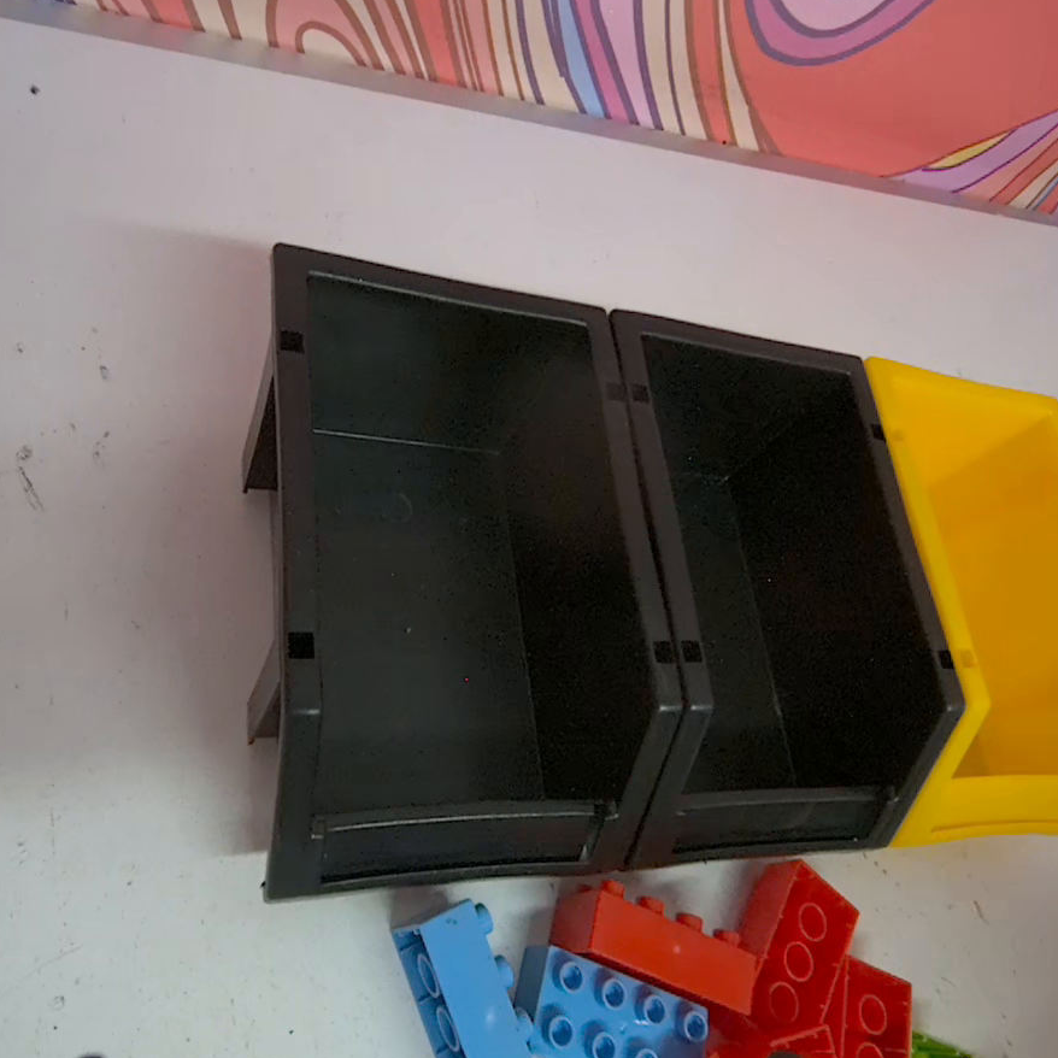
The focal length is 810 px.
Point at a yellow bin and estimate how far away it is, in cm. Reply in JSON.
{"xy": [1045, 632], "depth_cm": 38.0}
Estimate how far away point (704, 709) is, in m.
0.248
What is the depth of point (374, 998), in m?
0.264
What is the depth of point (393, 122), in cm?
39.8
